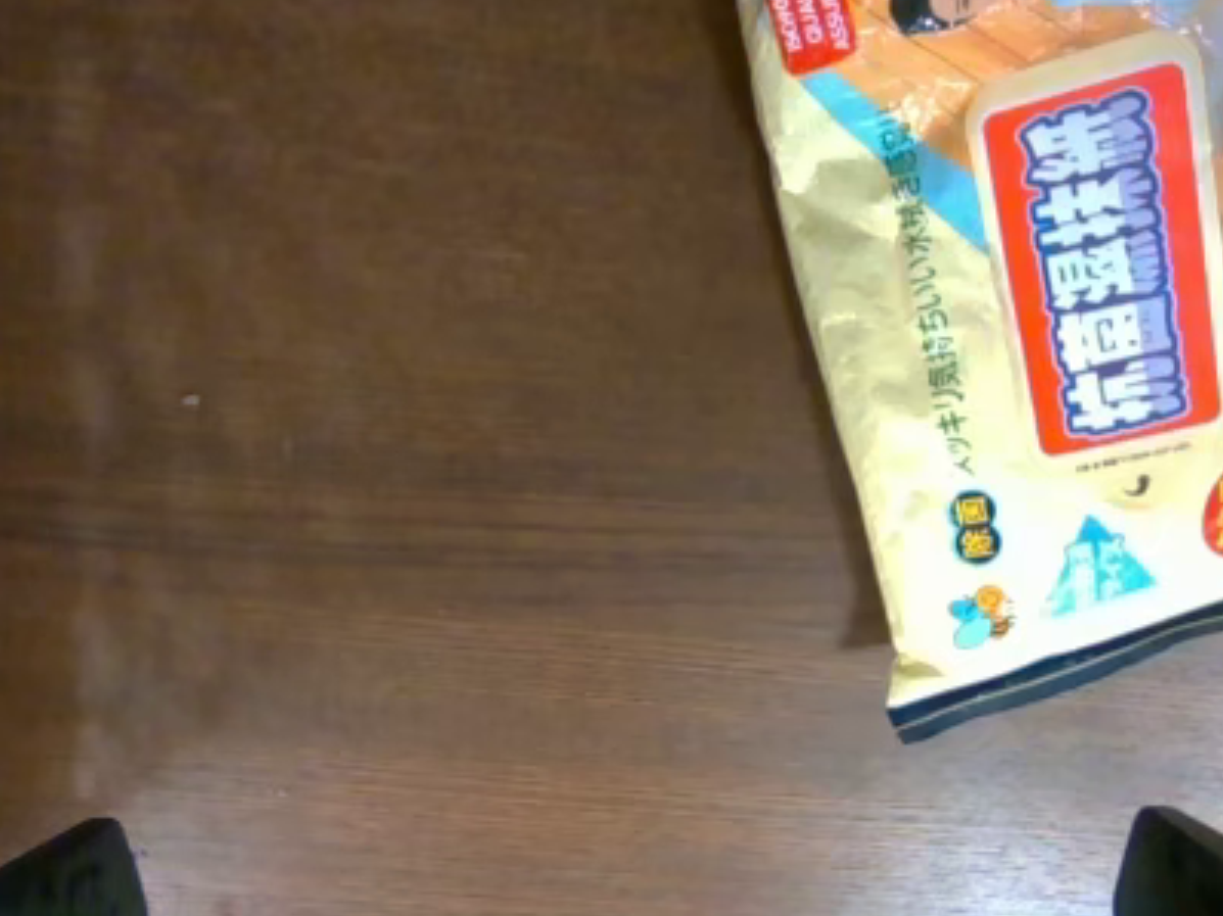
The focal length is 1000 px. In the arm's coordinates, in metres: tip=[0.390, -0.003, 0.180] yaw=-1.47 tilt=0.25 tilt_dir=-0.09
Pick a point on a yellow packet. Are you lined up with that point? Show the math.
Yellow packet: at (1006, 111)
Going straight down, the gripper lands at: (600, 495)
Error right in the image ≈ 0.095 m
Error up in the image ≈ 0.098 m
Image right, in the arm's axes = (cos(yaw), sin(yaw)) = (cos(-1.47), sin(-1.47)) = (0.101, -0.995)
Image up, in the arm's axes = (-sin(yaw), cos(yaw)) = (0.995, 0.101)
Move = error right * image right + error up * image up = 0.095 * (0.101, -0.995) + 0.098 * (0.995, 0.101) = (0.107, -0.085) m
Target = tip + move = (0.390, -0.003) + (0.107, -0.085) = (0.497, -0.088) m
Distance to move = sqrt(0.107^2 + (-0.085)^2) = 0.137 m
Lined up (within 0.02 m)? 0.137 >= 0.02, so no
